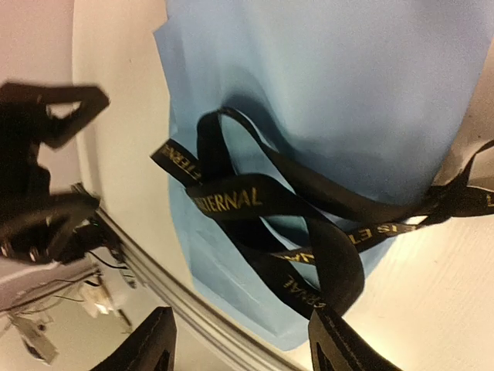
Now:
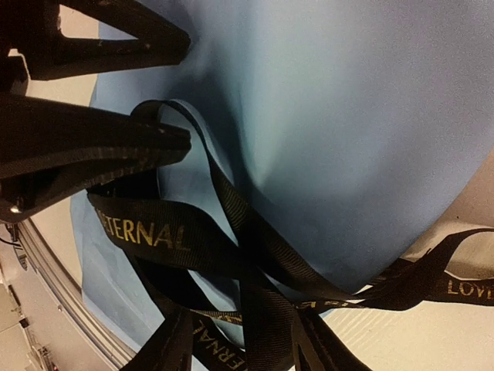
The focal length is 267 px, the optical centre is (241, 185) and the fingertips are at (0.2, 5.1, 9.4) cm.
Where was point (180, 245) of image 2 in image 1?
[255, 202]
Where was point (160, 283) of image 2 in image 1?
[248, 240]
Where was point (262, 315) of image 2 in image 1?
[329, 242]
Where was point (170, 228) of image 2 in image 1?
[247, 192]
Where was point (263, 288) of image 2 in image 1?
[323, 221]
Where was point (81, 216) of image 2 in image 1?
[182, 214]
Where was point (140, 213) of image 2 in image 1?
[224, 187]
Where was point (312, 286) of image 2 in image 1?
[364, 212]
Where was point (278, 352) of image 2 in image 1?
[347, 274]
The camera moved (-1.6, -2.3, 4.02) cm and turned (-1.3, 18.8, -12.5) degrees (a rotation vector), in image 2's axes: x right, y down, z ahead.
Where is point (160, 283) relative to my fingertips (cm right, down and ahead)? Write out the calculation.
Same point in image 1: (248, 240)
Lens distortion: too large to triangulate
Estimated depth ≈ 12.2 cm
Right of the camera ≈ -4.0 cm
Down from the camera ≈ 4.8 cm
Offset = (right, down, depth) − fingertips = (-4.0, 4.8, 12.2) − (0.2, 5.1, 9.4) = (-4.2, -0.3, 2.8) cm
Would the fingertips close on that exact spot? no
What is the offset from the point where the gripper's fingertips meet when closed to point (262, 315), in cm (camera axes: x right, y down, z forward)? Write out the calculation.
Same point in image 1: (329, 242)
Lens distortion: too large to triangulate
Estimated depth ≈ 9.9 cm
Right of the camera ≈ 0.9 cm
Down from the camera ≈ 5.3 cm
Offset = (right, down, depth) − fingertips = (0.9, 5.3, 9.9) − (0.2, 5.1, 9.4) = (0.7, 0.2, 0.5) cm
Would the fingertips close on that exact spot? yes
